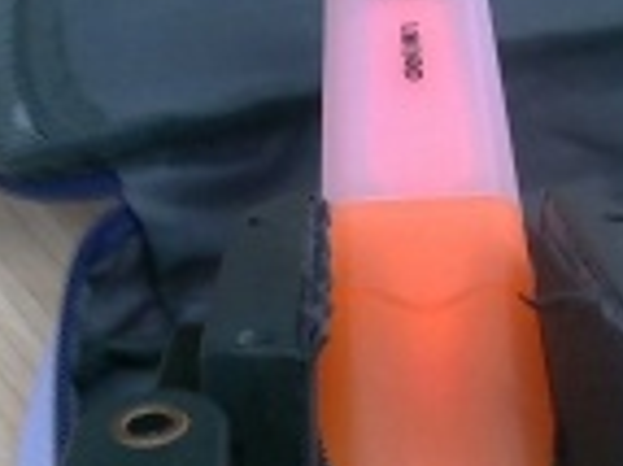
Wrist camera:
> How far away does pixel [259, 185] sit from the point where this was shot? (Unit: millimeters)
It's about 201 mm away.
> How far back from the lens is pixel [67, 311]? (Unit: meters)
It's 0.173 m away.
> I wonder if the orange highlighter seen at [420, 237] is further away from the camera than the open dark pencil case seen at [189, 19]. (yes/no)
No.
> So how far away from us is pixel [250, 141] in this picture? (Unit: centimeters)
Close to 19.7 cm.
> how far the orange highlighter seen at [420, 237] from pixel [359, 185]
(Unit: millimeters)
Roughly 14 mm.
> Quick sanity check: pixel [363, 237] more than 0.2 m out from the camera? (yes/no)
No.
